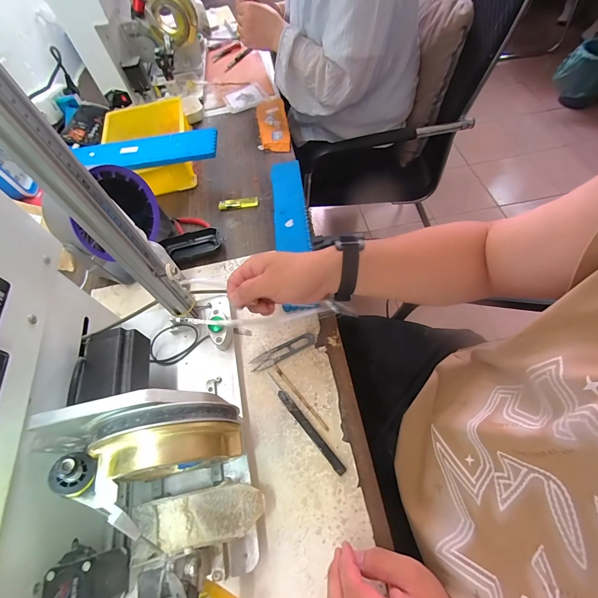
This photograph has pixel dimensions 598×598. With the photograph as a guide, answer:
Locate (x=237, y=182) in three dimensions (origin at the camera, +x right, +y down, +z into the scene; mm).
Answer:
(-131, -247, 657)

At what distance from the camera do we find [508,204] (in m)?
1.424

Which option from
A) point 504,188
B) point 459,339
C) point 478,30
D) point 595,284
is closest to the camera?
point 595,284

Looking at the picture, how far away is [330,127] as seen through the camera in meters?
0.835

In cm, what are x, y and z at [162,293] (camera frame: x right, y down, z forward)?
(-17.4, -0.7, 39.3)

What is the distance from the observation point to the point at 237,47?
883mm

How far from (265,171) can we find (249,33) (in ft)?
1.069

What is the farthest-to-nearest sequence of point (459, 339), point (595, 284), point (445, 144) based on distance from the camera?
1. point (445, 144)
2. point (459, 339)
3. point (595, 284)

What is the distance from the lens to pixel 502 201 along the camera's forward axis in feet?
4.808

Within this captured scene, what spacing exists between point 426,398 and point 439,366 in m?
0.057

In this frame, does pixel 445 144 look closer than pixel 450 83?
No

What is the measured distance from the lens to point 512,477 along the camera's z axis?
10.46 inches

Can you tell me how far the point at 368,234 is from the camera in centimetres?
139.4

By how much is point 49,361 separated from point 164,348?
0.140 metres

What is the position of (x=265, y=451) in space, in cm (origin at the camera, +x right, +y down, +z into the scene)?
(-4.3, 19.8, 40.0)

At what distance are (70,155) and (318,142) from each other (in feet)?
2.305

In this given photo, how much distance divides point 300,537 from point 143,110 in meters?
0.852

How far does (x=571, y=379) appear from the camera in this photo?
8.59 inches

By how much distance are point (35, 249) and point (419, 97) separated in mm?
935

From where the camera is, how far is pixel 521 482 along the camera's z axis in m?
0.257

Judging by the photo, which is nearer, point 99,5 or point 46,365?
point 46,365

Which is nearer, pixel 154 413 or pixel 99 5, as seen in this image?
pixel 154 413

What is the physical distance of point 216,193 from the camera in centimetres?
64.5
